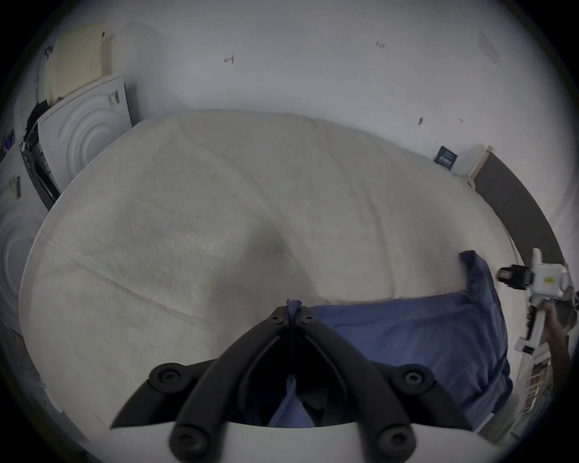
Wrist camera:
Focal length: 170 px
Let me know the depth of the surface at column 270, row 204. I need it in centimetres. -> 26.8 centimetres.
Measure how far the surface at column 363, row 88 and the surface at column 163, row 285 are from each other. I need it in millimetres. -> 951 millimetres.
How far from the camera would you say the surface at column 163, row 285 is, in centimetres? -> 16.9 centimetres.
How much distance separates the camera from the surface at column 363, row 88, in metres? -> 0.553 metres.
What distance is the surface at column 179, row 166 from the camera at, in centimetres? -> 30.4 centimetres.
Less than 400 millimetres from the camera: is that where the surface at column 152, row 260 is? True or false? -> True.
